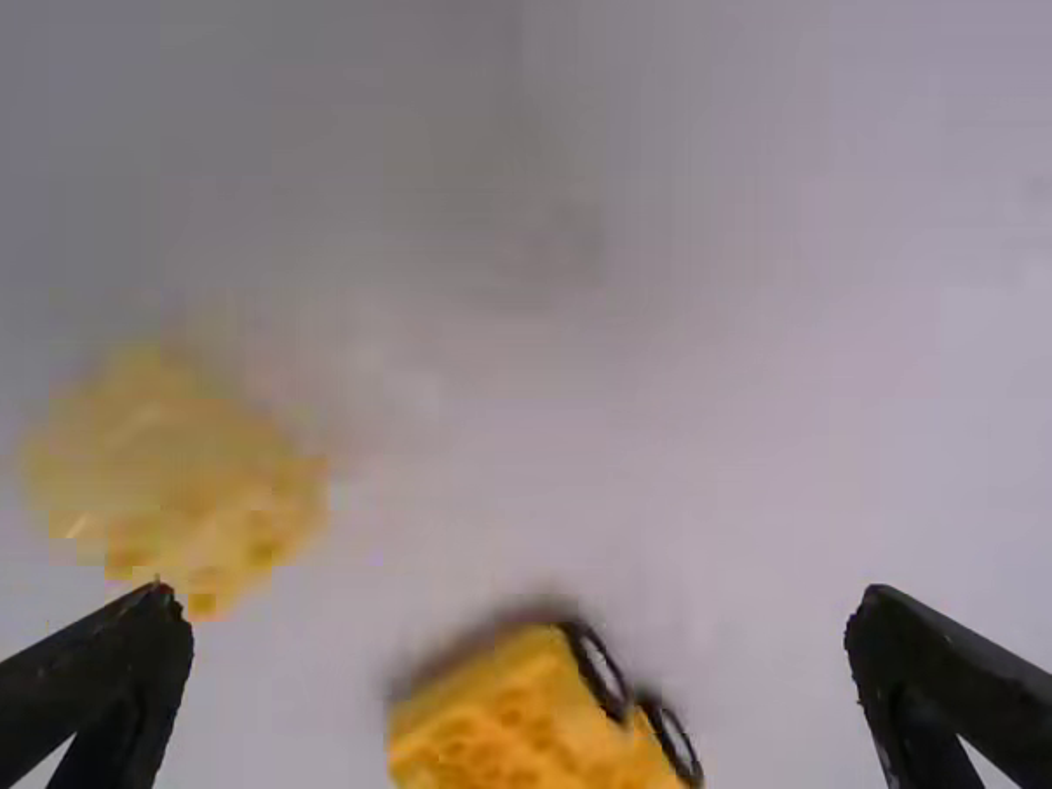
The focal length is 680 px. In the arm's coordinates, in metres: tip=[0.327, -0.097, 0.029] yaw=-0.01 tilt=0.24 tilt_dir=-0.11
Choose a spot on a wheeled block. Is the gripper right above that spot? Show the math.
Wheeled block: at (528, 718)
Going straight down, the gripper lands at: (447, 415)
Offset right in the image: about 0.014 m
Offset up in the image: about -0.076 m
Image right, in the arm's axes = (cos(yaw), sin(yaw)) = (cos(-0.01), sin(-0.01)) = (1.000, -0.010)
Image up, in the arm's axes = (-sin(yaw), cos(yaw)) = (0.010, 1.000)
Move = offset right * image right + offset up * image up = 0.014 * (1.000, -0.010) + (-0.076) * (0.010, 1.000) = (0.013, -0.076) m
Goal = tip + move = (0.327, -0.097) + (0.013, -0.076) = (0.340, -0.173) m
Distance to move = sqrt(0.013^2 + (-0.076)^2) = 0.077 m
Lined up (within 0.02 m)? 0.077 >= 0.02, so no
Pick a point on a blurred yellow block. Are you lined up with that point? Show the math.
Blurred yellow block: at (182, 486)
Going straight down, the gripper lands at: (447, 415)
Offset right in the image: about -0.050 m
Offset up in the image: about 0.001 m
Image right, in the arm's axes = (cos(yaw), sin(yaw)) = (cos(-0.01), sin(-0.01)) = (1.000, -0.010)
Image up, in the arm's axes = (-sin(yaw), cos(yaw)) = (0.010, 1.000)
Move = offset right * image right + offset up * image up = -0.050 * (1.000, -0.010) + 0.001 * (0.010, 1.000) = (-0.050, 0.002) m
Goal = tip + move = (0.327, -0.097) + (-0.050, 0.002) = (0.277, -0.095) m
Distance to move = sqrt((-0.050)^2 + 0.002^2) = 0.050 m
Lined up (within 0.02 m)? 0.050 >= 0.02, so no
